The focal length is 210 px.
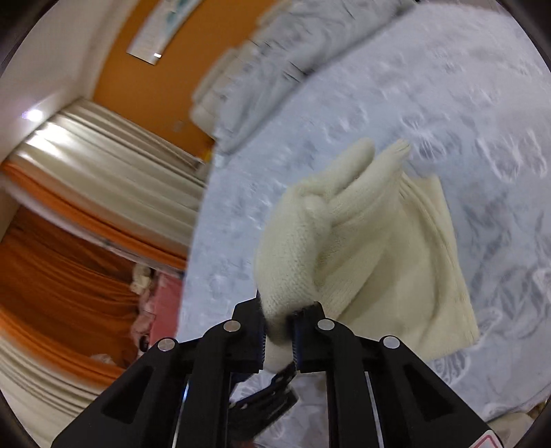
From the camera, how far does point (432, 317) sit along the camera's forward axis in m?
0.160

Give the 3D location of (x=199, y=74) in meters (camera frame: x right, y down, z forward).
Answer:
(-0.720, -1.460, 1.501)

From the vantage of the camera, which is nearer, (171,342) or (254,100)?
(171,342)

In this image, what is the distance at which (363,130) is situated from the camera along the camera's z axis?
37.6 centimetres

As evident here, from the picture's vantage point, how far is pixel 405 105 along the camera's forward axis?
0.306 meters

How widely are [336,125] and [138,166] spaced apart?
183.3 centimetres

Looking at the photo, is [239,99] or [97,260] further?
[97,260]

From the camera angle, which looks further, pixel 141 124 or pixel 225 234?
pixel 141 124

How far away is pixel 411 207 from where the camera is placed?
21.3cm

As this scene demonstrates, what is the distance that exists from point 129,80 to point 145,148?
837 mm

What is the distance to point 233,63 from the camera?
1.291 m

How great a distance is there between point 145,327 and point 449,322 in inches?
66.29

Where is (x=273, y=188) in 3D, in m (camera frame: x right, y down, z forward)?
(-0.008, -0.114, 0.559)

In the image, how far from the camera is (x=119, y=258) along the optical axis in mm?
1691

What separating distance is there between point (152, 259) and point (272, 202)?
4.070 feet

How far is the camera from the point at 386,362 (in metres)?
0.058

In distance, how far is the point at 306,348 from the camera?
0.233 feet
